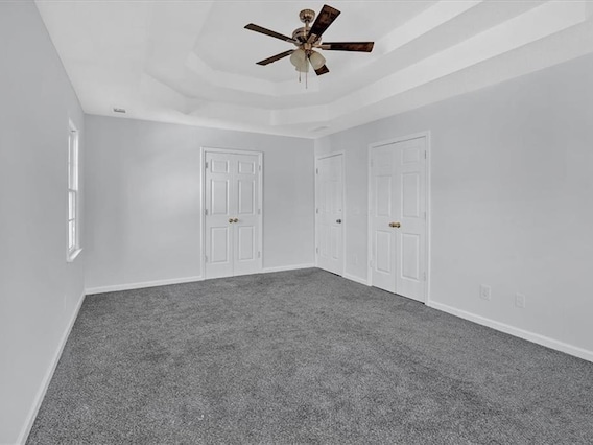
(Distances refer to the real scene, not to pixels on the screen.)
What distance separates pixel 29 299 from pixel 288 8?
2.78m

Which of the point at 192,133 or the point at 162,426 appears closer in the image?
the point at 162,426

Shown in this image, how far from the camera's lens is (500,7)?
244cm

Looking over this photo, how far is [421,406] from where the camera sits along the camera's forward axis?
6.56 ft

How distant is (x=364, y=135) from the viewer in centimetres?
491

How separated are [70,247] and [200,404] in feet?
8.47

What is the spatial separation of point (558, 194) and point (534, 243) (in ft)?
1.52

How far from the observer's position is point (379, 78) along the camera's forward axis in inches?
150

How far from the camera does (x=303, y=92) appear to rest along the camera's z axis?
4.35 m

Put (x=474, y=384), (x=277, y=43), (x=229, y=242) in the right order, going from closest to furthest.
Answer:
(x=474, y=384) → (x=277, y=43) → (x=229, y=242)

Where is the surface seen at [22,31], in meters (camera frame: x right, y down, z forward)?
(-1.49, -1.04, 1.77)

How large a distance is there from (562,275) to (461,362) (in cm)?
118

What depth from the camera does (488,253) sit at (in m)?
3.36

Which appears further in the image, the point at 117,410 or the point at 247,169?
the point at 247,169

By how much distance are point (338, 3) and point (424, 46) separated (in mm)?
892

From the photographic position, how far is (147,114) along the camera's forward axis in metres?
4.39

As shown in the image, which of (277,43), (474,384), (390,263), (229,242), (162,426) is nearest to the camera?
(162,426)

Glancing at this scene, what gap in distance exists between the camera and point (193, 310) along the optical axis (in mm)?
3739

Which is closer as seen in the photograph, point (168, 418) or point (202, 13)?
point (168, 418)

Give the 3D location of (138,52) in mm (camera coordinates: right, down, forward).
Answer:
(-1320, -1414, 2735)

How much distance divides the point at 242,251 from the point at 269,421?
3.82 metres

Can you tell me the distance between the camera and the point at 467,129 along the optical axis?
3.52 m

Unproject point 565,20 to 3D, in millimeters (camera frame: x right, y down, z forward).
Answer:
(1867, -1404, 2330)
